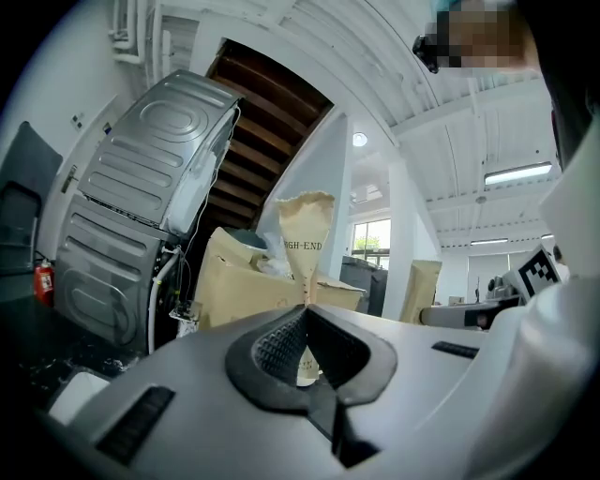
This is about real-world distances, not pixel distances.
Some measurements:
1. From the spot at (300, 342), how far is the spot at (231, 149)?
About 182.0 cm apart.
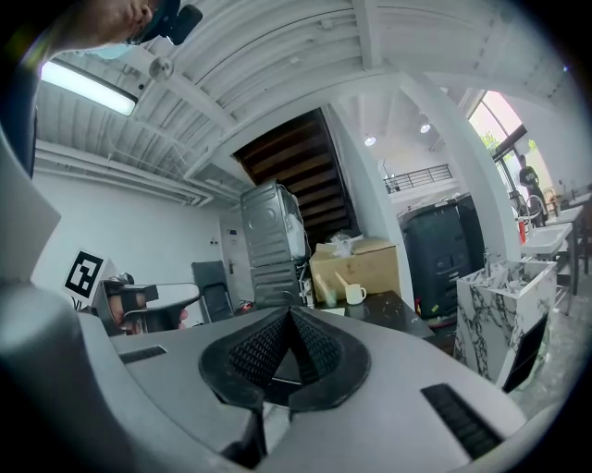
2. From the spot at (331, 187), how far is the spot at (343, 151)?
About 67.6 cm apart.
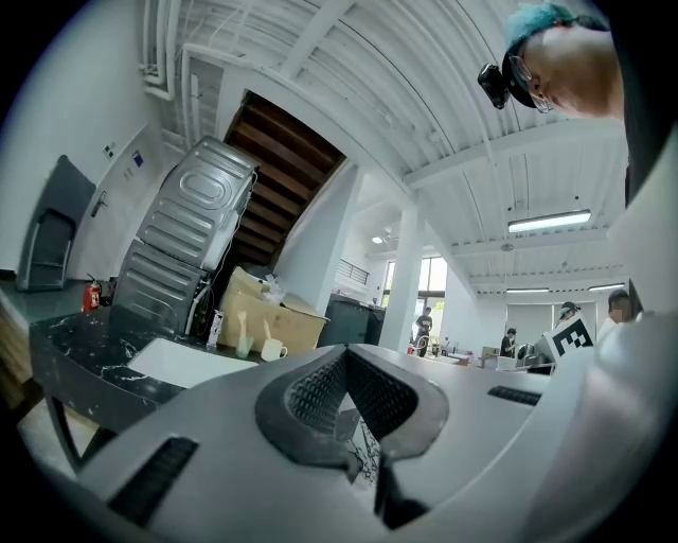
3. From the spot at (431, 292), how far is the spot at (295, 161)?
About 501.5 cm apart.
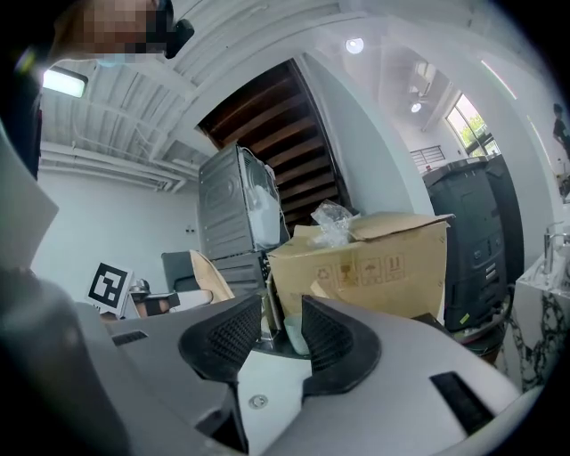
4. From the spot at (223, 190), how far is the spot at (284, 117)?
About 116.5 cm apart.
